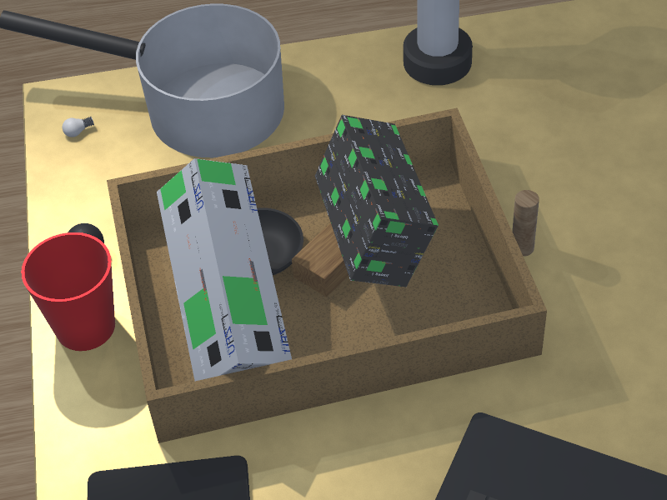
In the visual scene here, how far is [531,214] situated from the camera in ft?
4.605

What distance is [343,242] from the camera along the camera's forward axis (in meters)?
1.379

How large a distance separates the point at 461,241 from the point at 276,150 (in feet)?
0.748

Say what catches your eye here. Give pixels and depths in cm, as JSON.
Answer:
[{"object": "pot", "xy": [194, 69], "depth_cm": 167.2}, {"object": "cylinder", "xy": [525, 220], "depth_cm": 141.0}]

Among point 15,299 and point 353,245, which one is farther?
point 15,299

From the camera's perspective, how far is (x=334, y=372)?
130.5 centimetres

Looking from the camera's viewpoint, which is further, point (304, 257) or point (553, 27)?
point (553, 27)

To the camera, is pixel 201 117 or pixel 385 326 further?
pixel 201 117

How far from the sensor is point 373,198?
52.12 inches

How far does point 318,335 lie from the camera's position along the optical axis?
139.6cm

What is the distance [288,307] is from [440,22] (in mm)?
406

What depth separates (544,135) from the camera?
5.163ft

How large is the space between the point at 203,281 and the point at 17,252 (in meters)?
1.274

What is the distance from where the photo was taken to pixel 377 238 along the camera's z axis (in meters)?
1.320

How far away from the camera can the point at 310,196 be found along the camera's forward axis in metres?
1.525

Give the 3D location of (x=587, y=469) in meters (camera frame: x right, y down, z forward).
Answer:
(0.242, 0.209, 1.267)

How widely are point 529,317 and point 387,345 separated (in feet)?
0.474

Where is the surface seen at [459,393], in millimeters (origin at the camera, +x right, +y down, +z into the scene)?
(128, 145, 1344)
